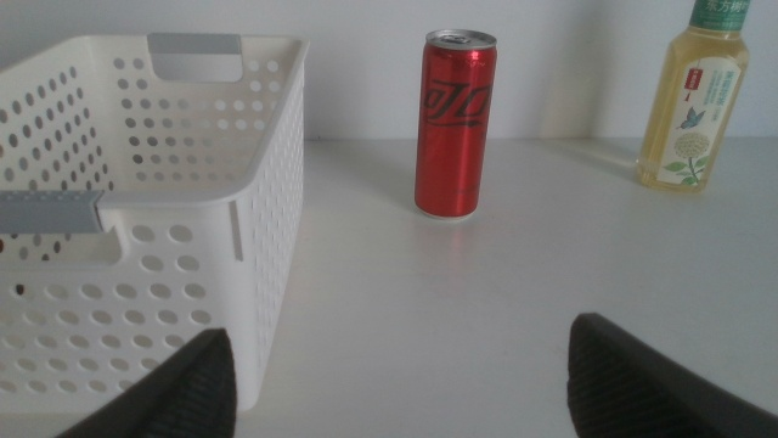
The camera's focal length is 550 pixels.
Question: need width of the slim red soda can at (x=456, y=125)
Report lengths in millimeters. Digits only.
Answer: 53

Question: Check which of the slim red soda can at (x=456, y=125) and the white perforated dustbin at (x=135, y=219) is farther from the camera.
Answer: slim red soda can

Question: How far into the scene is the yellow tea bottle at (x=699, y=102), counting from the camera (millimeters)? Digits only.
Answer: 480

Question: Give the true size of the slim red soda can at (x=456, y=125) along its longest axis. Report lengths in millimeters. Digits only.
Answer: 151

